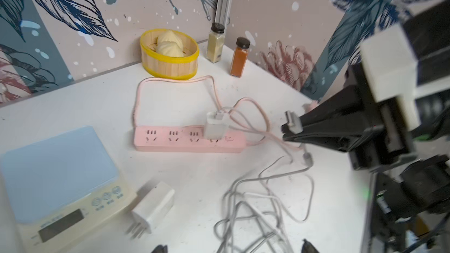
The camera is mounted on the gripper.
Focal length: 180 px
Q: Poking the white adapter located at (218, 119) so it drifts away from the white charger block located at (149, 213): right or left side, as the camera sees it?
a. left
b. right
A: a
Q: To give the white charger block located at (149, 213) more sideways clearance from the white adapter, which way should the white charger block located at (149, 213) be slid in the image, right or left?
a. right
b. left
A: b
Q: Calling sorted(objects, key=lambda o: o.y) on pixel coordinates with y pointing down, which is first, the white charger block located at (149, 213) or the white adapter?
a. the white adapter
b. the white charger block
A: a
